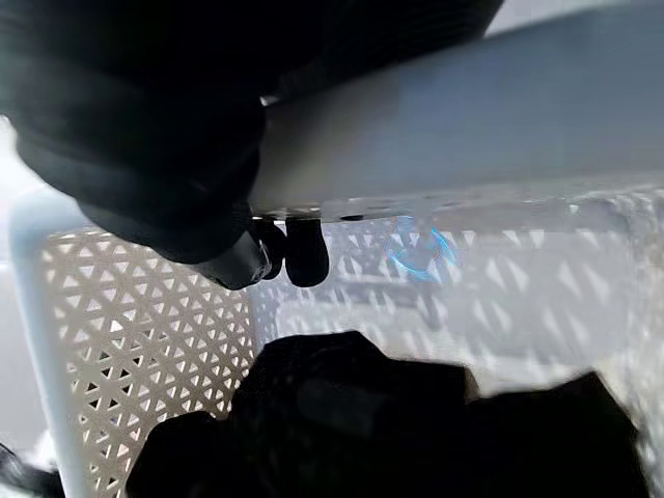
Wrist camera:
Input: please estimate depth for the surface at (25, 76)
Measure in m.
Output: 0.041 meters
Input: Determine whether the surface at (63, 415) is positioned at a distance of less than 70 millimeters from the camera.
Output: no
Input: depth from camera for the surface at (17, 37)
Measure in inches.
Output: 1.5 inches
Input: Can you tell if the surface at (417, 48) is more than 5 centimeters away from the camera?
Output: yes
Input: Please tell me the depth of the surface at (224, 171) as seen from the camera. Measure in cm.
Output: 5.8 centimeters
